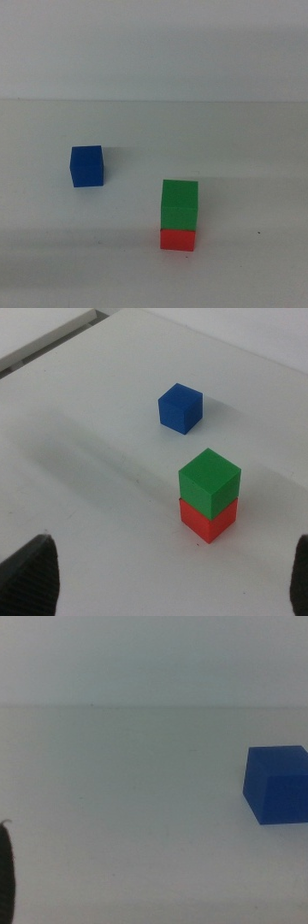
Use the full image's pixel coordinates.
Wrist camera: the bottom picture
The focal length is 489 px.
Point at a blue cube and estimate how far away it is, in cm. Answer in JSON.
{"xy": [283, 784], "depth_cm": 41.2}
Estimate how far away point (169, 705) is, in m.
0.650
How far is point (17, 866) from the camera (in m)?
0.379
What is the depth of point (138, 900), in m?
0.351
